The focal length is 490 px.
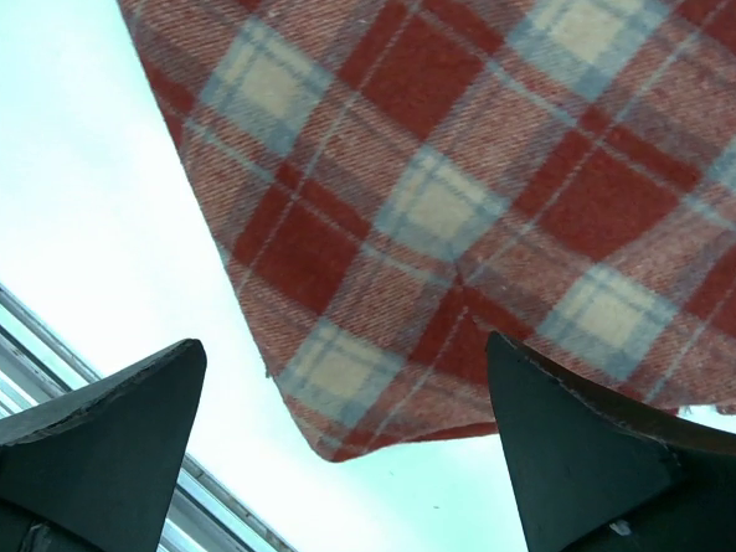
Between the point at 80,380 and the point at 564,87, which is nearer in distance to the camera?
the point at 564,87

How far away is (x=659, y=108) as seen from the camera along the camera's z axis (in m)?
0.20

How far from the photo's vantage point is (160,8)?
0.20 meters

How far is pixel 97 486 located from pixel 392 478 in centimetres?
18.6

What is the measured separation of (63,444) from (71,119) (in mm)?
196

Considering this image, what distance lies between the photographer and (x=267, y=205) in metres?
0.21

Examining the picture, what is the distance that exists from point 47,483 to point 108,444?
17 millimetres

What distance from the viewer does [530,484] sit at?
110mm

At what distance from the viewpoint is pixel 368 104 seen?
0.20m

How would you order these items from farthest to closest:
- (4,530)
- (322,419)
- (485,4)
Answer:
(322,419) > (485,4) > (4,530)

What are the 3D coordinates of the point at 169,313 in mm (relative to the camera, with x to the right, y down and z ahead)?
(-99, 18, 236)

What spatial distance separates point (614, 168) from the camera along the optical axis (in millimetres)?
202

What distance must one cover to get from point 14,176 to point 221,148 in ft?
0.35

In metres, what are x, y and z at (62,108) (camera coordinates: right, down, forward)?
(-0.142, -0.078, 0.218)

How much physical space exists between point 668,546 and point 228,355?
208 millimetres

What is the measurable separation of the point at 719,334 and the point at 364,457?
174mm

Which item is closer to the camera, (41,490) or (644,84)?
(41,490)

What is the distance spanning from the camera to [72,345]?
24.3cm

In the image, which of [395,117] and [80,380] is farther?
[80,380]

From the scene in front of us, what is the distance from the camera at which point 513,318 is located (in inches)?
8.40

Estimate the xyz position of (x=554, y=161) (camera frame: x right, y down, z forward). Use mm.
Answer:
(78, -48, 203)

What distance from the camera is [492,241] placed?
0.21m

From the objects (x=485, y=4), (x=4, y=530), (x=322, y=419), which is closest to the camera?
(x=4, y=530)
